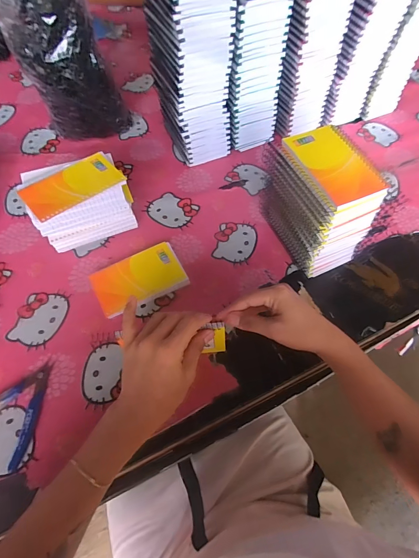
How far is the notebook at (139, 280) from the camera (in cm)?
50.8
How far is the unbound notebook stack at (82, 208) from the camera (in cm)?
51.3
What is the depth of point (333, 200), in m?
0.44
